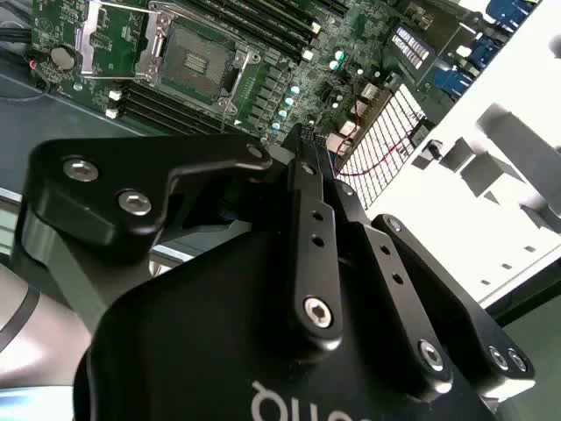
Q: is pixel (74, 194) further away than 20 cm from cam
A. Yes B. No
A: B
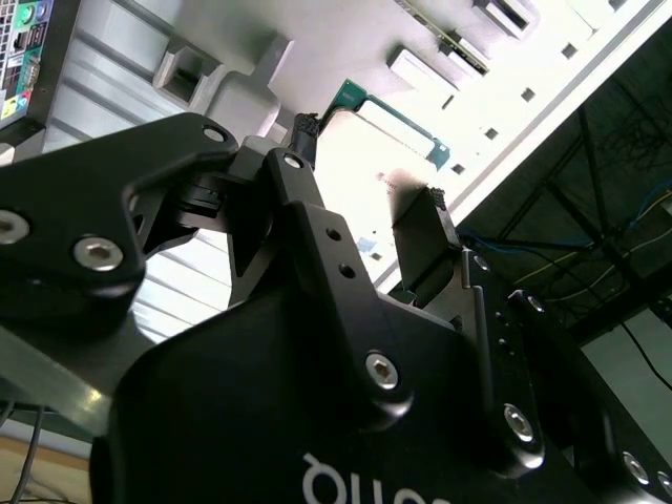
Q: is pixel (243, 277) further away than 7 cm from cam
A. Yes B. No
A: A
